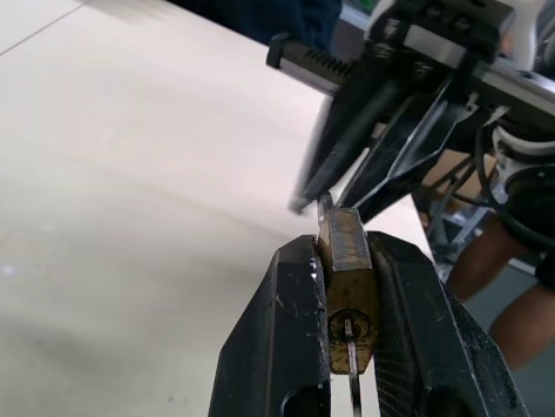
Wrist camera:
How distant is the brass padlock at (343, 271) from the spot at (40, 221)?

around 9 inches

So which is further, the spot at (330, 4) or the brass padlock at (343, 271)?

the spot at (330, 4)

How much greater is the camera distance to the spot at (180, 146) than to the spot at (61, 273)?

around 5 inches

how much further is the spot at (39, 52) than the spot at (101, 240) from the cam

around 5 inches

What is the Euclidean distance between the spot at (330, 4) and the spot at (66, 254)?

around 26 inches

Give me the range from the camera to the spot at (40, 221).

around 10 inches

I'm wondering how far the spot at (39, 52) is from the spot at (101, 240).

around 9 inches

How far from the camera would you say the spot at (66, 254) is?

around 9 inches

